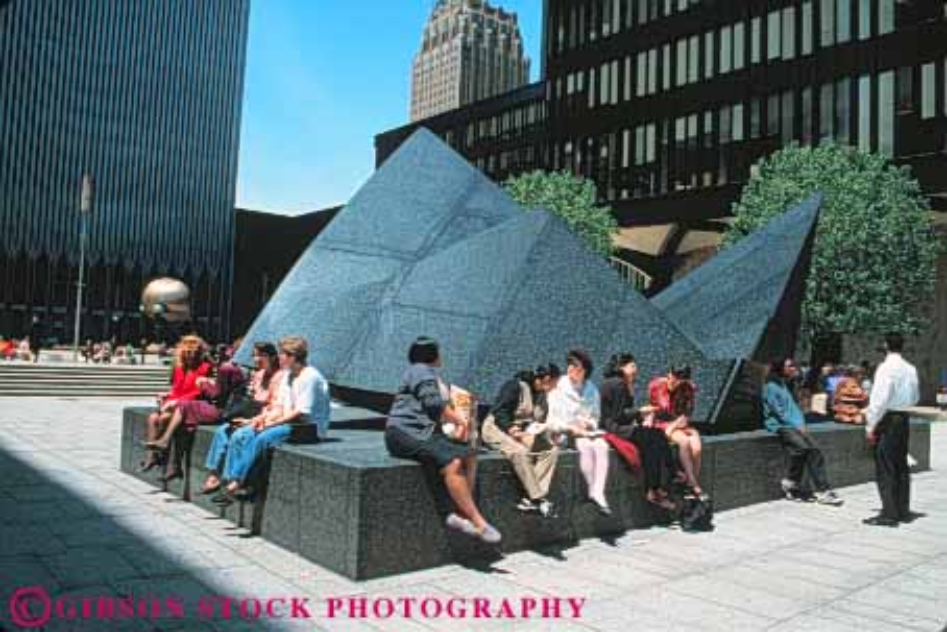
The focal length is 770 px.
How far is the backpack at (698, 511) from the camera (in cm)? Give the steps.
Edge pixels: (696, 496), (696, 532)
Actual span ≈ 32.0 cm
Span in the image = 532 - 496 = 36 px
Depth = focal length × actual span / span in the image = 770 × 32.0 / 36 = 684.4 cm
